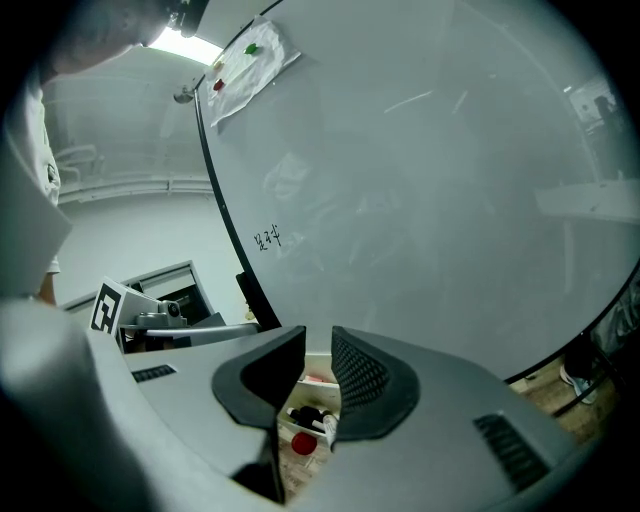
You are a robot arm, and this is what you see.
Prompt: Between the surface at (x=366, y=173) and the surface at (x=328, y=341), which is nearer the lens?
Response: The surface at (x=366, y=173)

Prompt: How far is it from the tray at (x=322, y=387) over to the surface at (x=366, y=173) in cm? No need to be exact. Say it as you would aloud.
Response: Twenty-five centimetres

Prompt: Does the camera see the surface at (x=417, y=226) from a shorter distance than the surface at (x=179, y=261)? Return a boolean.
Response: True

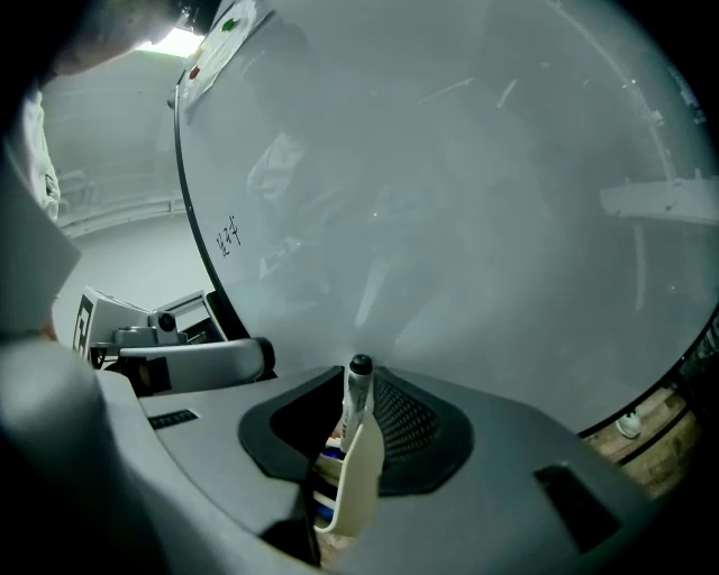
Prompt: Between the surface at (x=252, y=265) and the whiteboard at (x=483, y=191), which is nearer the lens?
Response: The whiteboard at (x=483, y=191)

Prompt: How far is it from the whiteboard at (x=483, y=191) over to the surface at (x=376, y=230) in cm? No need to be exact. Say it as you would aloud.
Response: Five centimetres

Prompt: Does the camera see the surface at (x=376, y=230) from a shorter distance than the surface at (x=322, y=322)? Return a boolean.
Response: True

